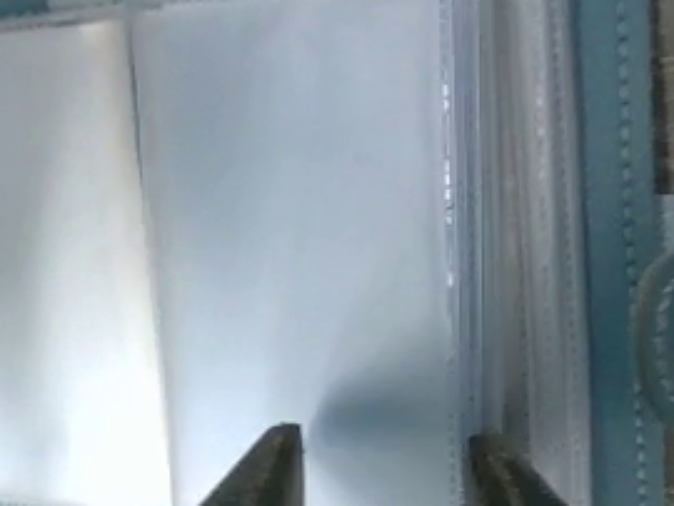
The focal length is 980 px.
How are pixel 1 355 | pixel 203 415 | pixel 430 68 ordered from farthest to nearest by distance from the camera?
pixel 1 355 > pixel 203 415 > pixel 430 68

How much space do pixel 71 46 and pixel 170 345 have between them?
0.05m

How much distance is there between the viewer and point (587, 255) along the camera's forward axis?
0.15 meters

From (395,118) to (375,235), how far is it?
0.058 ft

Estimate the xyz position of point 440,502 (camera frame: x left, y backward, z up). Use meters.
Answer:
(-0.016, -0.151, -0.039)

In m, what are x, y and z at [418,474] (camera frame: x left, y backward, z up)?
(-0.013, -0.151, -0.035)

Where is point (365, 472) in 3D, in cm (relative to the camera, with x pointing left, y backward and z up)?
(-0.5, -15.5, -3.5)

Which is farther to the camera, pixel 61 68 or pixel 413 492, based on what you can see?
pixel 61 68

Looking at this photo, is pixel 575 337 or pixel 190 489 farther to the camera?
pixel 190 489

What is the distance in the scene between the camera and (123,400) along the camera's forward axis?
181 millimetres

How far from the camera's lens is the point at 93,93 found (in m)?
0.17

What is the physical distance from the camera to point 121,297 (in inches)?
6.97

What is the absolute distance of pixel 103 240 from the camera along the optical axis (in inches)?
6.96

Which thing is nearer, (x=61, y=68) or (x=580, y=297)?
(x=580, y=297)

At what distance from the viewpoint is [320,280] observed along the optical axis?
0.15m

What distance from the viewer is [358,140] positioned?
0.15m

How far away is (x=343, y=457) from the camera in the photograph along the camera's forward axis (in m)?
0.16

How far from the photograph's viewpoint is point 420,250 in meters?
0.14

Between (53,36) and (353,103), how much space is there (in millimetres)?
60

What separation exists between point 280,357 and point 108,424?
0.146ft

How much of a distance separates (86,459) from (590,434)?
0.10m

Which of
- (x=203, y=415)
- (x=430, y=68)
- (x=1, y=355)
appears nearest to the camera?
(x=430, y=68)

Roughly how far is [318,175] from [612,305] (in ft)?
0.16
